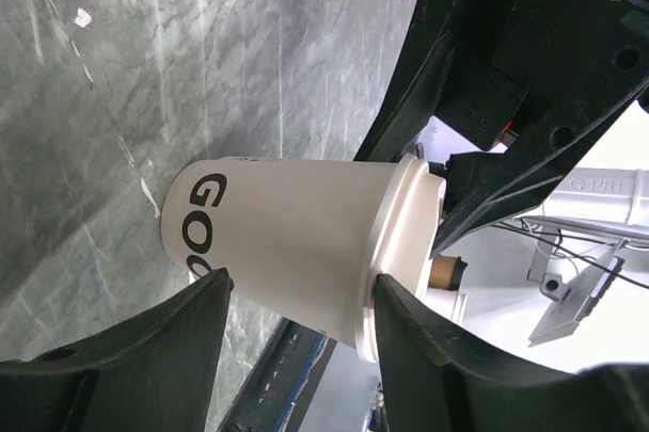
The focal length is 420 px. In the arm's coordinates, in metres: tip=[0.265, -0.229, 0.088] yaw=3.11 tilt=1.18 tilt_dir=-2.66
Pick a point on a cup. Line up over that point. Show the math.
Cup: pixel (305, 233)
Where the gripper would land: (126, 236)
Offset right in the picture ≈ 0.015 m
Offset up in the picture ≈ 0.012 m
Picture right, in the arm's axes = (cos(yaw), sin(yaw)) = (cos(3.11), sin(3.11)) = (-1.000, 0.032)
Picture up, in the arm's axes = (-sin(yaw), cos(yaw)) = (-0.032, -1.000)
Move = offset right × picture right + offset up × picture up = 0.015 × (-1.000, 0.032) + 0.012 × (-0.032, -1.000) = (-0.015, -0.012) m
Goal = tip + move = (0.265, -0.229) + (-0.015, -0.012) = (0.250, -0.241) m
Length of the move = √((-0.015)² + (-0.012)²) = 0.019 m
Lined up to begin with (within 0.02 m)? 0.019 < 0.02, so yes
